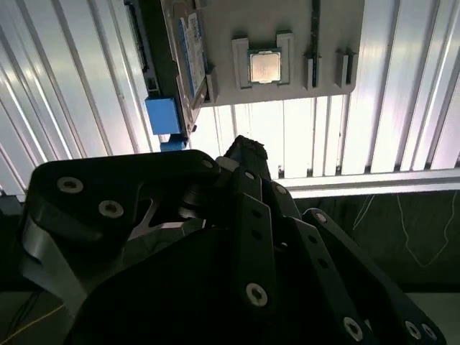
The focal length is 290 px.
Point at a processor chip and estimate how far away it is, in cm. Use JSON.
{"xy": [266, 61], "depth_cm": 30.9}
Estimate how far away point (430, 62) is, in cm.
32.0
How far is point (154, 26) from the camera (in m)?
0.17
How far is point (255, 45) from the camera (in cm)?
31.1
